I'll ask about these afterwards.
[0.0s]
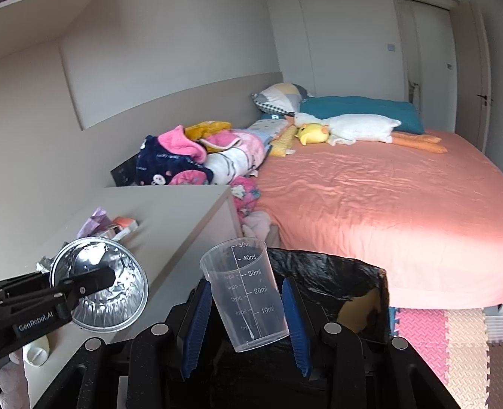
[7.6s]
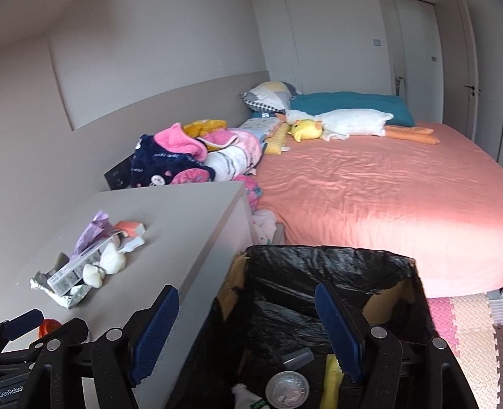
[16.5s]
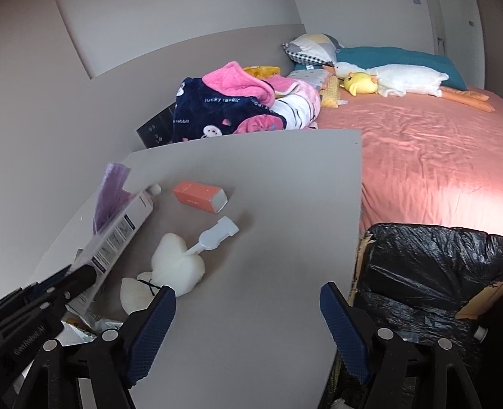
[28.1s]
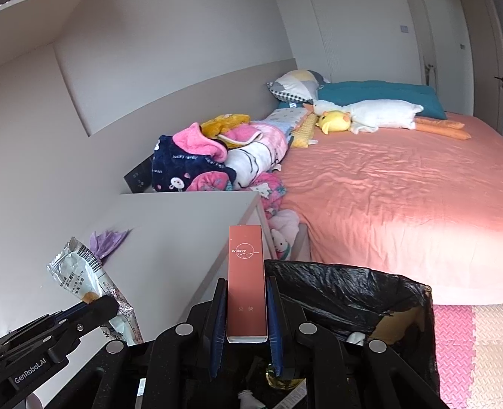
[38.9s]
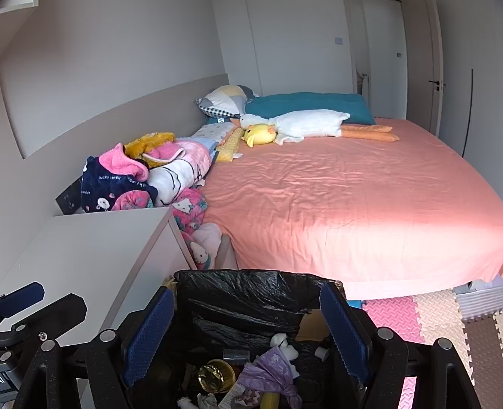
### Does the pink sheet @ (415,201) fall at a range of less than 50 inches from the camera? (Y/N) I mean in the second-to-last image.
Y

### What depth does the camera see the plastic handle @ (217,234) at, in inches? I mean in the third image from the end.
6.9 inches

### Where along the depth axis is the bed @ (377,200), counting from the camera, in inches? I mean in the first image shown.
32.2 inches

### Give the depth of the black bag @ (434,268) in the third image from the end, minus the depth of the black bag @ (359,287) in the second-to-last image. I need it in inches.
-3.3 inches

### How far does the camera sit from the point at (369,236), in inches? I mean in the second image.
28.9 inches

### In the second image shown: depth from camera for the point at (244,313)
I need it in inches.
16.0 inches

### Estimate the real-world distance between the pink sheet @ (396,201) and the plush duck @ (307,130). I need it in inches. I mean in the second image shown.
31.0 inches

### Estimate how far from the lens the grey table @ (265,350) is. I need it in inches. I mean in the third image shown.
4.7 inches

